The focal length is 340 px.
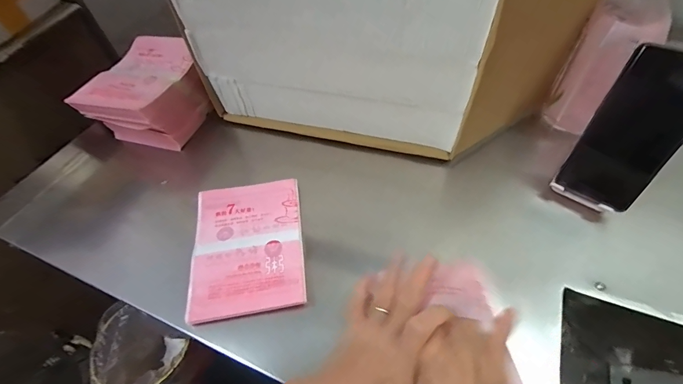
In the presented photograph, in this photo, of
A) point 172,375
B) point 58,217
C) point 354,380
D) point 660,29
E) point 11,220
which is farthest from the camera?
point 172,375

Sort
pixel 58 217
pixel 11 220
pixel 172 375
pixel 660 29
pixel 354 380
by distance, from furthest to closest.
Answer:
1. pixel 172 375
2. pixel 58 217
3. pixel 11 220
4. pixel 660 29
5. pixel 354 380

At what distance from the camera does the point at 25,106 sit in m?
0.507

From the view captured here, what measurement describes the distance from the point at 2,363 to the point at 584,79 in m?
1.214

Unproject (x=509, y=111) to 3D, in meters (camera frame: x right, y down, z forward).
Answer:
(0.223, -0.107, 0.448)

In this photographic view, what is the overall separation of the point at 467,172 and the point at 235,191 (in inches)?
12.71

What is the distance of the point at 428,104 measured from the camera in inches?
20.55

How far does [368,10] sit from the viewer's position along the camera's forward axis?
0.387 metres

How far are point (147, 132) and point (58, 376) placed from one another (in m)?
0.951

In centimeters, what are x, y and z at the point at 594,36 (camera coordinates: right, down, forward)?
(28.8, -17.7, 38.4)

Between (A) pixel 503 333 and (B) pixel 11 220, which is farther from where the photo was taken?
(B) pixel 11 220

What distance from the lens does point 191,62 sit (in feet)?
1.604

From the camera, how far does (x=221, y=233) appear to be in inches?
15.88

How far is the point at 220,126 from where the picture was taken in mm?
525

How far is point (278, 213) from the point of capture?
0.412 metres

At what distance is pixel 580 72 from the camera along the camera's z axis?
0.414m

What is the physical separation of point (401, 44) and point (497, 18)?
0.154m

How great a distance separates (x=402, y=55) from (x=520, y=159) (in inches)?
8.90

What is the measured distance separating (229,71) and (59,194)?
309 mm

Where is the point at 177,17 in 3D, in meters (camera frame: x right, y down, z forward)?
(-0.204, -0.217, 0.419)

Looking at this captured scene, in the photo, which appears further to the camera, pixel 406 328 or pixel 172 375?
pixel 172 375

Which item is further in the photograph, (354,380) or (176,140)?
(176,140)

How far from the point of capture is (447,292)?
0.321 meters
